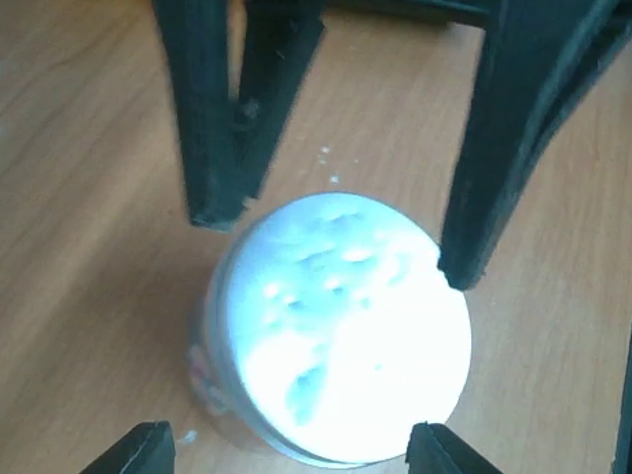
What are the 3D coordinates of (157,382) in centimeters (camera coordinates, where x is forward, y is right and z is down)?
(19.5, -5.9, 5.4)

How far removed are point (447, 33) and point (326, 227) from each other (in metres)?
0.216

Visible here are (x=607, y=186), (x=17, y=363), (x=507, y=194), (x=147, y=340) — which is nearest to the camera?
(x=507, y=194)

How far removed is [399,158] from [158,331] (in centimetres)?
15.2

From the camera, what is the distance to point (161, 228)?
216 millimetres

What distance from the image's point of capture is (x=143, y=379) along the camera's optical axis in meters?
0.193

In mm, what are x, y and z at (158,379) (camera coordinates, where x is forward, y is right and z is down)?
(196, -59, 53)

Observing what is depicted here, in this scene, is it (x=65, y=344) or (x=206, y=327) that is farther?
(x=65, y=344)

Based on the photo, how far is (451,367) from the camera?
0.554 feet

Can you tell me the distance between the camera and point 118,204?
0.696 ft

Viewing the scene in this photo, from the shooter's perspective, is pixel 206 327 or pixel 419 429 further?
pixel 206 327

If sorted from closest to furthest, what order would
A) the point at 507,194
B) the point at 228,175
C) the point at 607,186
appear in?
the point at 507,194
the point at 228,175
the point at 607,186

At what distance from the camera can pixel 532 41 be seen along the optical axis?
77 millimetres

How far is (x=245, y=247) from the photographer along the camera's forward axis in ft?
0.509

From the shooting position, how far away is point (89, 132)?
0.712 ft

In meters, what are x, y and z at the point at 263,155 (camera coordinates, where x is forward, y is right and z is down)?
(0.129, -0.013, -0.019)

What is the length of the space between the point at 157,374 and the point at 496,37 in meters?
0.165

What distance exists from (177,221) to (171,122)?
46 millimetres

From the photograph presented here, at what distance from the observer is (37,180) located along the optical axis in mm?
202

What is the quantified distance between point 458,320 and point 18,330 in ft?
0.495

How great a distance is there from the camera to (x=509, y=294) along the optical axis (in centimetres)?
28.3

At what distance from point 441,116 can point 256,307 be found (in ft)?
0.654
